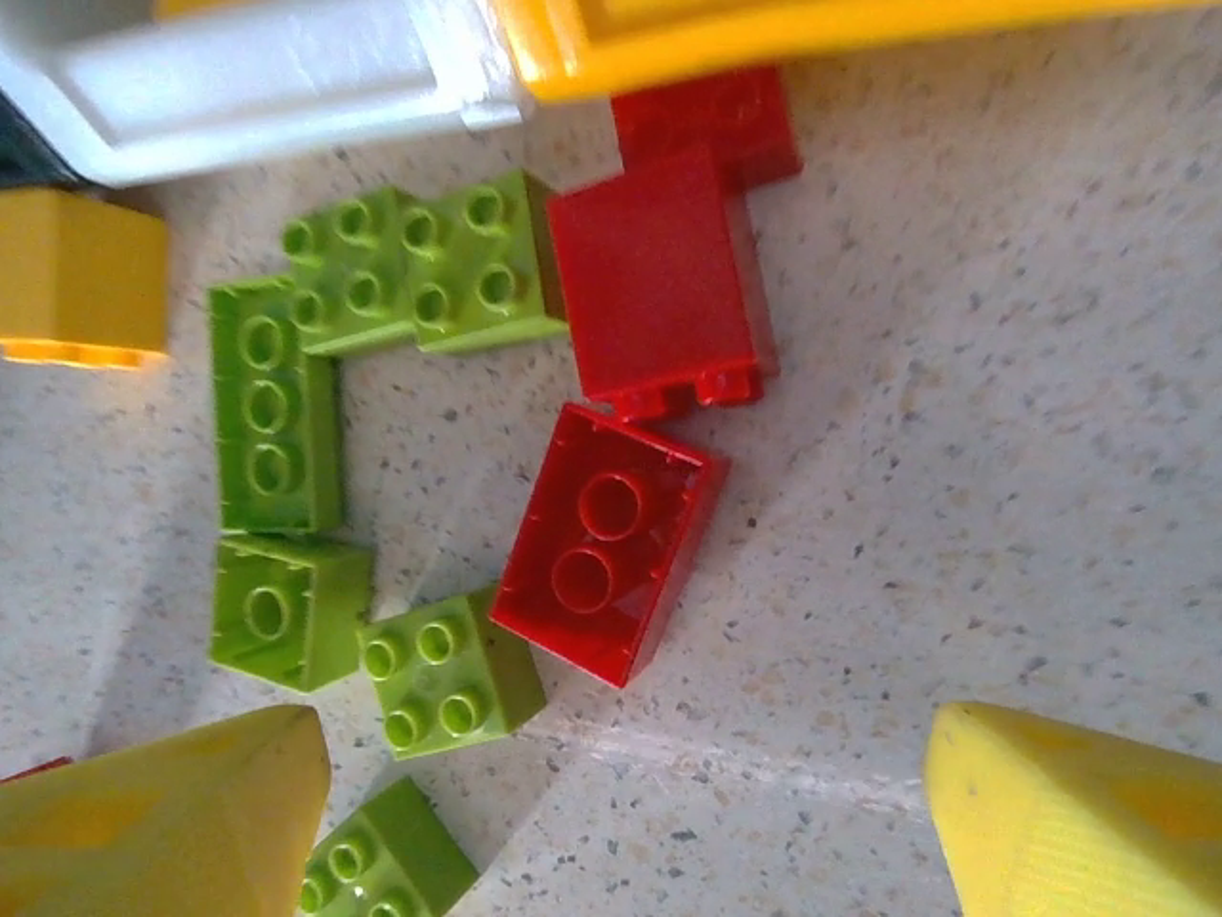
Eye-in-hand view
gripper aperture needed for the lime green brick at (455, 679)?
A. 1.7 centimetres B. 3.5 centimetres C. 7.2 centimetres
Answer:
B. 3.5 centimetres
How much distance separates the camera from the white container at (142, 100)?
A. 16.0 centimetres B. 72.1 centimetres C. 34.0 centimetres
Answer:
A. 16.0 centimetres
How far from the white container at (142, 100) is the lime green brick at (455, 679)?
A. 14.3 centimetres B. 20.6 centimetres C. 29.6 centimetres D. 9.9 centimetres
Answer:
A. 14.3 centimetres
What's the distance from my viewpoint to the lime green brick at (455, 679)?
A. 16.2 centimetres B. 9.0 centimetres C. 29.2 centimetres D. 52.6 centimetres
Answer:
A. 16.2 centimetres
